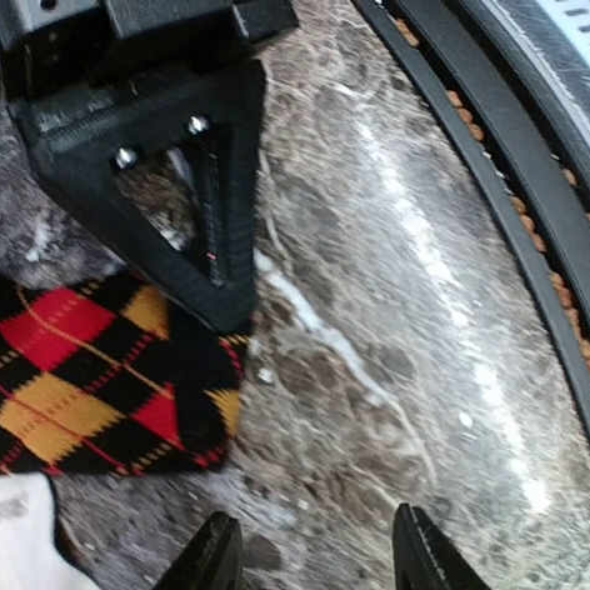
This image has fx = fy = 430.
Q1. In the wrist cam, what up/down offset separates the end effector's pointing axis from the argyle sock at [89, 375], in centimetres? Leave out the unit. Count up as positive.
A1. 0.3

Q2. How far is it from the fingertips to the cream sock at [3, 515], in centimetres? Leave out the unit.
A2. 14.9

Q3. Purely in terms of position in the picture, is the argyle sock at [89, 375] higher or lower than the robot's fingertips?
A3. higher

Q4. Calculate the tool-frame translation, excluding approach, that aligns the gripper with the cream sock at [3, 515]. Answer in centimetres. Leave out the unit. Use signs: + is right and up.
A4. -13.6, -5.5

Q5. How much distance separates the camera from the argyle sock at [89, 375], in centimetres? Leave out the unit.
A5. 14.4

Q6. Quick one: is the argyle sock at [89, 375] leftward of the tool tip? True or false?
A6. true

